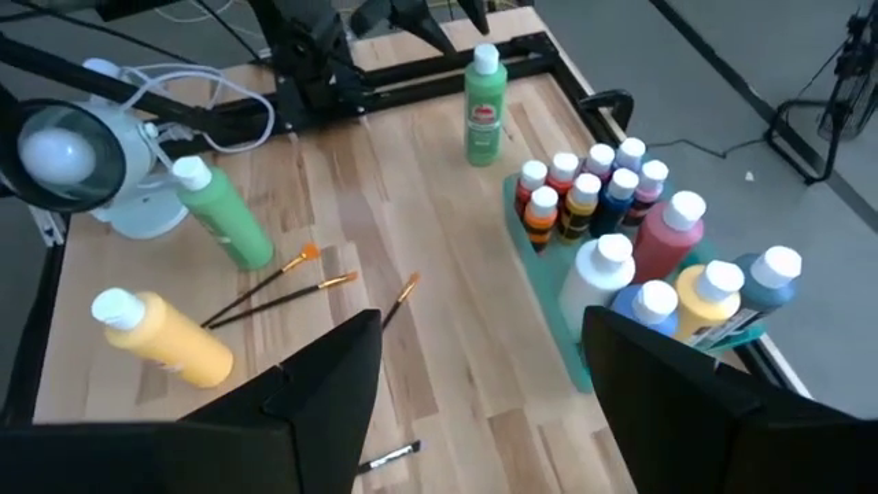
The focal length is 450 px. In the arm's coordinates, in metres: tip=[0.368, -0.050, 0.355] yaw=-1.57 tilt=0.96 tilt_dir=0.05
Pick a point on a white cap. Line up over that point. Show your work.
White cap: at (117, 306)
Going straight down, the gripper lands at: (488, 490)
Error right in the image ≈ -0.282 m
Error up in the image ≈ 0.106 m
Image right, in the arm's axes = (cos(yaw), sin(yaw)) = (cos(-1.57), sin(-1.57)) = (0.001, -1.000)
Image up, in the arm's axes = (-sin(yaw), cos(yaw)) = (1.000, 0.001)
Move = error right * image right + error up * image up = -0.282 * (0.001, -1.000) + 0.106 * (1.000, 0.001) = (0.106, 0.282) m
Goal = tip + move = (0.368, -0.050) + (0.106, 0.282) = (0.474, 0.232) m
Distance to move = sqrt(0.106^2 + 0.282^2) = 0.301 m
Lined up to begin with (within 0.02 m)? 0.301 >= 0.02, so no
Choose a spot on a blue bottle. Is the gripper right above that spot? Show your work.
Blue bottle: at (645, 302)
Going straight down, the gripper lands at: (488, 490)
Error right in the image ≈ 0.120 m
Error up in the image ≈ 0.106 m
Image right, in the arm's axes = (cos(yaw), sin(yaw)) = (cos(-1.57), sin(-1.57)) = (0.001, -1.000)
Image up, in the arm's axes = (-sin(yaw), cos(yaw)) = (1.000, 0.001)
Move = error right * image right + error up * image up = 0.120 * (0.001, -1.000) + 0.106 * (1.000, 0.001) = (0.106, -0.120) m
Goal = tip + move = (0.368, -0.050) + (0.106, -0.120) = (0.474, -0.170) m
Distance to move = sqrt(0.106^2 + (-0.120)^2) = 0.160 m
Lined up (within 0.02 m)? 0.160 >= 0.02, so no
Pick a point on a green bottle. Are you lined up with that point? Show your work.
Green bottle: at (209, 194)
Going straight down, the gripper lands at: (488, 490)
Error right in the image ≈ -0.260 m
Error up in the image ≈ 0.236 m
Image right, in the arm's axes = (cos(yaw), sin(yaw)) = (cos(-1.57), sin(-1.57)) = (0.001, -1.000)
Image up, in the arm's axes = (-sin(yaw), cos(yaw)) = (1.000, 0.001)
Move = error right * image right + error up * image up = -0.260 * (0.001, -1.000) + 0.236 * (1.000, 0.001) = (0.236, 0.260) m
Goal = tip + move = (0.368, -0.050) + (0.236, 0.260) = (0.604, 0.210) m
Distance to move = sqrt(0.236^2 + 0.260^2) = 0.351 m
Lined up (within 0.02 m)? 0.351 >= 0.02, so no
